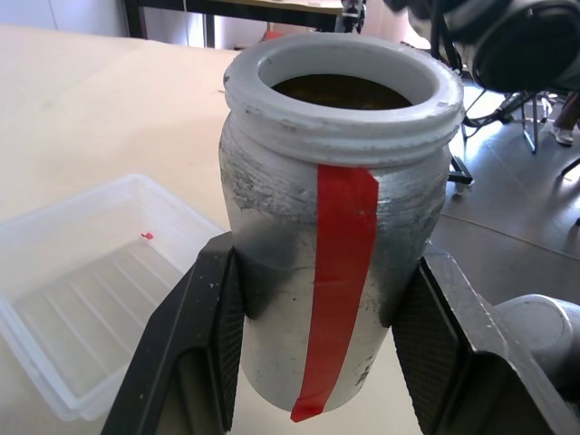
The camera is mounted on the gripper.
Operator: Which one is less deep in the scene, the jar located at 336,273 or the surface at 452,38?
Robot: The jar located at 336,273
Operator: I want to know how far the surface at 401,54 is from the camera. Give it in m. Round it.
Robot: 0.07 m
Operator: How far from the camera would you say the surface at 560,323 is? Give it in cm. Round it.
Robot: 32 cm
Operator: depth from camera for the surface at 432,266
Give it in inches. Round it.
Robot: 3 in
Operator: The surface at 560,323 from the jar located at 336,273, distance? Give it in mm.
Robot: 357 mm
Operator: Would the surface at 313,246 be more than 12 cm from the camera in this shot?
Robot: No
